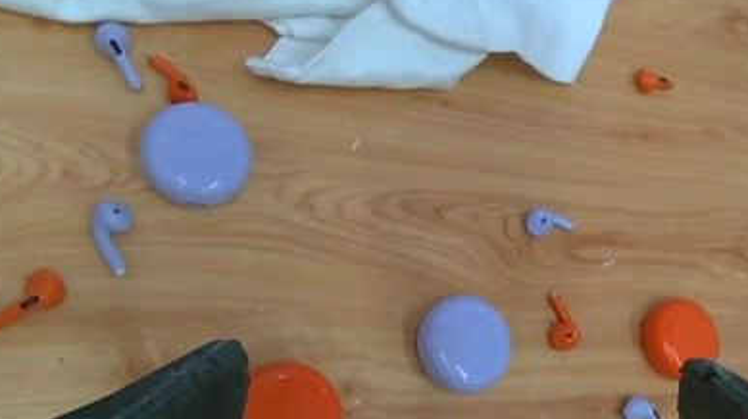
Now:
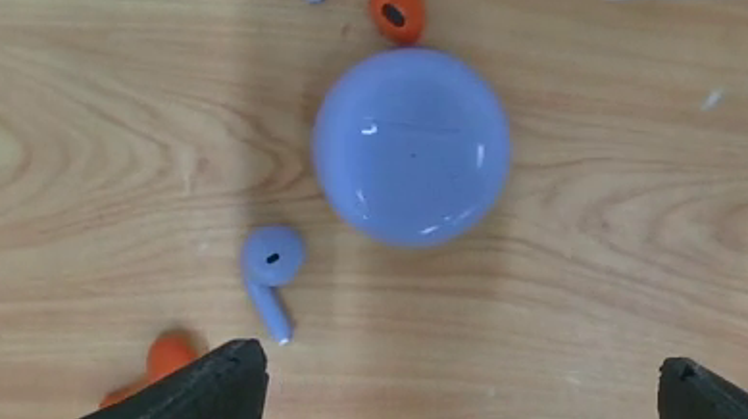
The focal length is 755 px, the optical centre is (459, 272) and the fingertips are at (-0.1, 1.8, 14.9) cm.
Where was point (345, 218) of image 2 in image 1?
[159, 194]
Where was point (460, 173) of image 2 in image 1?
[227, 165]
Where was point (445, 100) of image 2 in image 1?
[215, 127]
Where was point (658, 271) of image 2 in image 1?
[347, 232]
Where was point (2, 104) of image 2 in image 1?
out of view
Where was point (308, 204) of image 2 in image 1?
[133, 196]
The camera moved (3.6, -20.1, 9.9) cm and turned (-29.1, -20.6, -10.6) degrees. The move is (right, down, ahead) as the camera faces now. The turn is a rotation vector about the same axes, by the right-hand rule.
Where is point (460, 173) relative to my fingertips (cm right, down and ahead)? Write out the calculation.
In image 1: (227, 165)
Lens distortion: small
Without the rotation = (227, 165) rotated by (29.1, 20.6, 10.6) degrees = (558, -312)
Shift in y = -312 - 173 = -485 px
Pixels from centre = -312 - 272 = -584 px
Depth = (focal length × move down - pixels from centre × move ahead) / shift = (755 × (-20.1) - (-584) × 9.9) / (-485) = (-15175.5 - (-5781.6)) / (-485) = -9393.9 / (-485) = 19.4 cm
Right of the camera = (x - centre x) × depth / focal length = (460 - 459) × 19.4 / 755 = 0.0 cm
Down from the camera = (y - centre y) × depth / focal length = (173 - 272) × 19.4 / 755 = -2.5 cm
Offset = (right, down, depth) - fingertips = (0.0, -2.5, 19.4) - (-0.1, 1.8, 14.9) = (0.1, -4.3, 4.5) cm
Between the fingers? no
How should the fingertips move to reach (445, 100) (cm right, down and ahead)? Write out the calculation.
In image 1: (215, 127)
Lens distortion: small
Without the rotation = (215, 127) rotated by (29.1, 20.6, 10.6) degrees = (551, -371)
Shift in y = -371 - 100 = -471 px
Pixels from centre = -371 - 272 = -643 px
Depth = (focal length × move down - pixels from centre × move ahead) / shift = (755 × (-20.1) - (-643) × 9.9) / (-471) = (-15175.5 - (-6365.7)) / (-471) = -8809.8 / (-471) = 18.7 cm
Right of the camera = (x - centre x) × depth / focal length = (445 - 459) × 18.7 / 755 = -0.3 cm
Down from the camera = (y - centre y) × depth / focal length = (100 - 272) × 18.7 / 755 = -4.3 cm
Offset = (right, down, depth) - fingertips = (-0.3, -4.3, 18.7) - (-0.1, 1.8, 14.9) = (-0.2, -6.1, 3.8) cm
Between the fingers? no
